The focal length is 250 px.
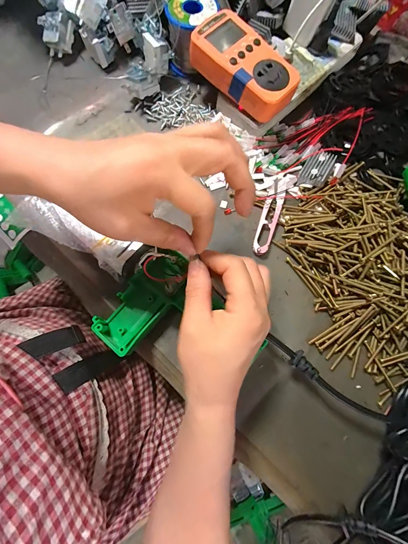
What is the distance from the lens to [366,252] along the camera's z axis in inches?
10.99

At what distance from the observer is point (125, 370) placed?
368 millimetres

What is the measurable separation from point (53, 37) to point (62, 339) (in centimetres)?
38.5

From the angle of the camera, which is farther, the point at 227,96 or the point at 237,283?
the point at 227,96

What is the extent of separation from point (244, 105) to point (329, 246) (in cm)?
19.3

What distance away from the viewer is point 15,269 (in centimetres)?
95.9

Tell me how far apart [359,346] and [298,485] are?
0.16 metres

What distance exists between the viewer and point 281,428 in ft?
0.87

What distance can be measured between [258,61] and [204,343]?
1.035 ft

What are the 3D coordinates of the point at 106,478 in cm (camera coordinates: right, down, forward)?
(-11.0, 23.2, 28.6)

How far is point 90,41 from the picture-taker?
0.32 metres

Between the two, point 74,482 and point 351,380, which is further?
point 351,380

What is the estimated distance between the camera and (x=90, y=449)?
27.0cm

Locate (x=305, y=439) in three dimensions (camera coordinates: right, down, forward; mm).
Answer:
(107, 176, 267)

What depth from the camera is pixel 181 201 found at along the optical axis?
0.518 feet

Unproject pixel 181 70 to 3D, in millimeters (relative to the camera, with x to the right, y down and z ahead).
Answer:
(-31, -282, 355)

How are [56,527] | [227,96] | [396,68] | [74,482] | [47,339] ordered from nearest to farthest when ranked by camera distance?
1. [56,527]
2. [74,482]
3. [47,339]
4. [227,96]
5. [396,68]

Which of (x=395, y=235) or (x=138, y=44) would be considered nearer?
(x=395, y=235)

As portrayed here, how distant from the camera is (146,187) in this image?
0.15 m

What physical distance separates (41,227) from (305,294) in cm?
30.6

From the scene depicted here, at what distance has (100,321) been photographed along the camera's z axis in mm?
264

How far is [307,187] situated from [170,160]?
23.0 centimetres

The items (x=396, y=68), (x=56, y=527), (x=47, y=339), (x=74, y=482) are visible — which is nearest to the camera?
(x=56, y=527)
